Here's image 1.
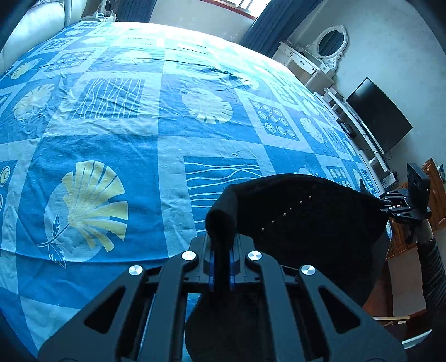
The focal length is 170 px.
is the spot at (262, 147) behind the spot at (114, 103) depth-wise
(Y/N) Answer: Y.
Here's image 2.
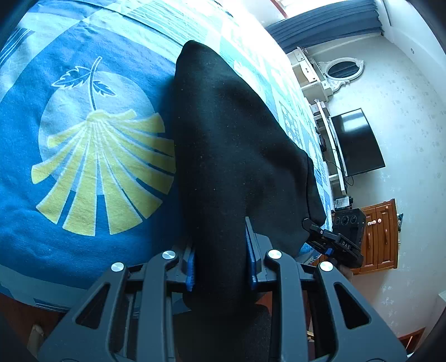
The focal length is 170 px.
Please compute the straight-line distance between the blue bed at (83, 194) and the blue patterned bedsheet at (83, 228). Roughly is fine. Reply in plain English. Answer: The distance is about 2 centimeters.
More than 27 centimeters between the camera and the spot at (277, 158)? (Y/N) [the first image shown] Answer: Y.
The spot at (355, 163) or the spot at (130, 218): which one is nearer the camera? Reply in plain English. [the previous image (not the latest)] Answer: Looks like the spot at (130, 218).
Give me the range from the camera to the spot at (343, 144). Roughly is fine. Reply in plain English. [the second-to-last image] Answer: Roughly 74 centimeters.
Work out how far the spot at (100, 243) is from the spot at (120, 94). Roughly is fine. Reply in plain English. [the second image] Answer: 12 centimeters or so.
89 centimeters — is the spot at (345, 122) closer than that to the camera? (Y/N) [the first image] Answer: N.
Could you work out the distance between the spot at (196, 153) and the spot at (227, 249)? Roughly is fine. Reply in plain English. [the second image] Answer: ~6 centimeters
